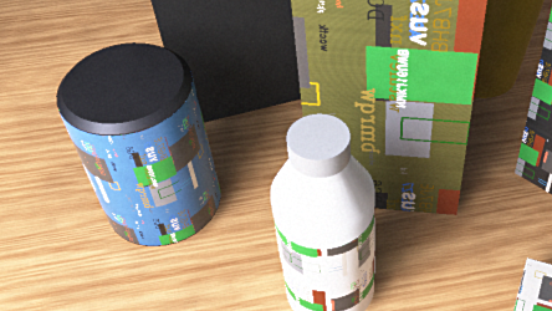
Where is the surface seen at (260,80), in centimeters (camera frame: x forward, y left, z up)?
(53.9, 1.1, 5.4)

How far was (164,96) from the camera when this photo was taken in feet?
1.357

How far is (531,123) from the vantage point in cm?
45.3

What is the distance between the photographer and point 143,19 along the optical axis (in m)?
0.644

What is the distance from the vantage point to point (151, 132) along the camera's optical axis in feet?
1.338

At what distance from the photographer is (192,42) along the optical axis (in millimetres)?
501

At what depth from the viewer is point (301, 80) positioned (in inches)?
16.22

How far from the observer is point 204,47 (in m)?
0.506

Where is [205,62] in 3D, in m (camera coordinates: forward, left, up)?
(0.516, 0.047, 0.063)

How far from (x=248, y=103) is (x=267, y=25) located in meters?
0.070

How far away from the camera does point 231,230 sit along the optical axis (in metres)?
0.486
